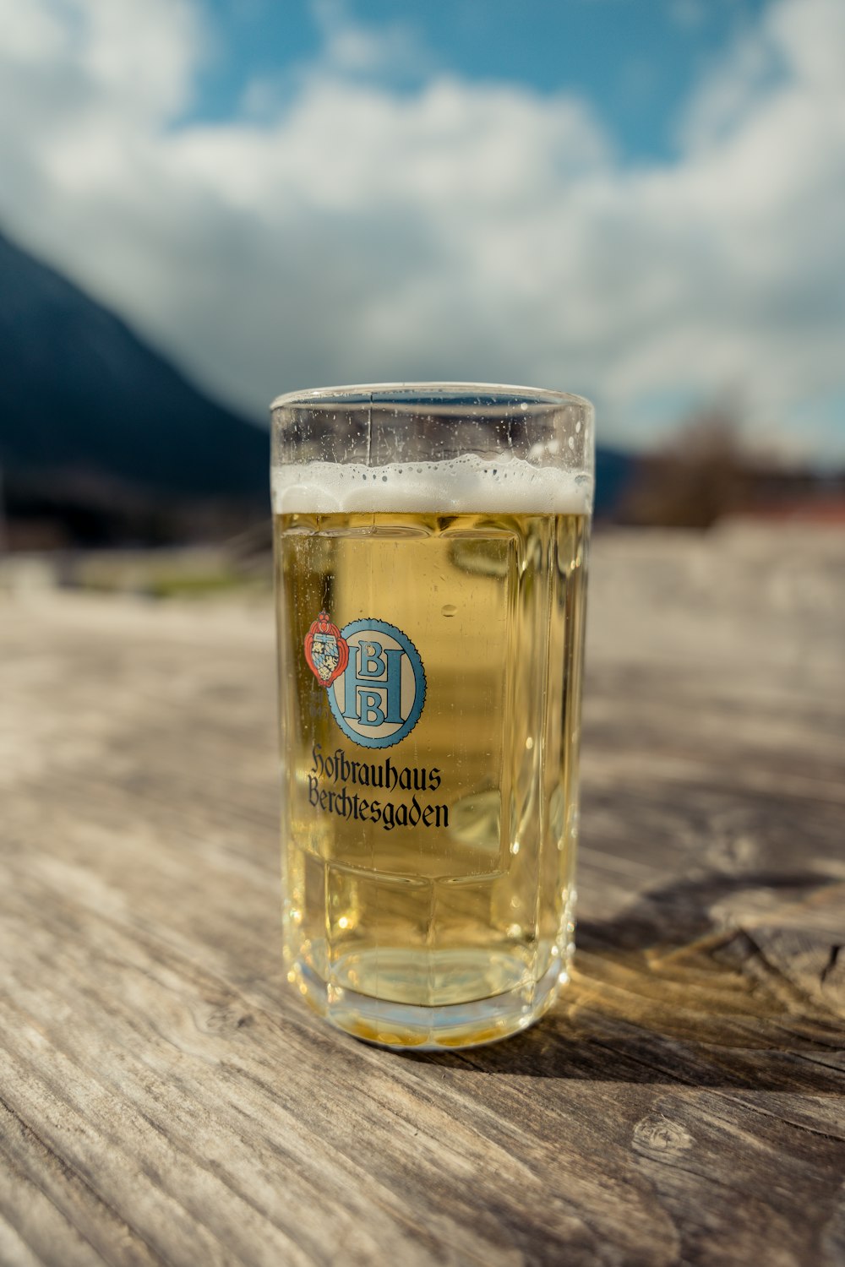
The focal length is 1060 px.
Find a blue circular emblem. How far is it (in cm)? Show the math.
Position in the image: (378, 684)
Edges: (377, 747), (379, 621)
Size in the image = √((379 − 377)² + (747 − 621)²) = 126 px
True size ≈ 2.9 cm
Distance from the camera = focal length × true size / size in the image = 1060 × 2.9 / 126 = 24.4 cm
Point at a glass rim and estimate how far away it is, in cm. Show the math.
Position in the image: (429, 394)
Edges: (278, 397), (591, 402)
Size in the image = √((591 − 278)² + (402 − 397)²) = 313 px
True size ≈ 7.5 cm
Distance from the camera = focal length × true size / size in the image = 1060 × 7.5 / 313 = 25.4 cm
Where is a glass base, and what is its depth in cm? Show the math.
Position in the image: (436, 1018)
Edges: (317, 1010), (553, 1003)
Size in the image = √((553 − 317)² + (1010 − 1003)²) = 236 px
True size ≈ 5.7 cm
Distance from the camera = focal length × true size / size in the image = 1060 × 5.7 / 236 = 25.6 cm
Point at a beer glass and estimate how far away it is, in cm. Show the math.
Position in the image: (429, 702)
Edges: (429, 388), (429, 1046)
Size in the image = 1046 − 388 = 658 px
True size ≈ 16.1 cm
Distance from the camera = focal length × true size / size in the image = 1060 × 16.1 / 658 = 25.9 cm
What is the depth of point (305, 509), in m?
0.27
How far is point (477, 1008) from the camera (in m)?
0.26
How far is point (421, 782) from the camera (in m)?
0.25
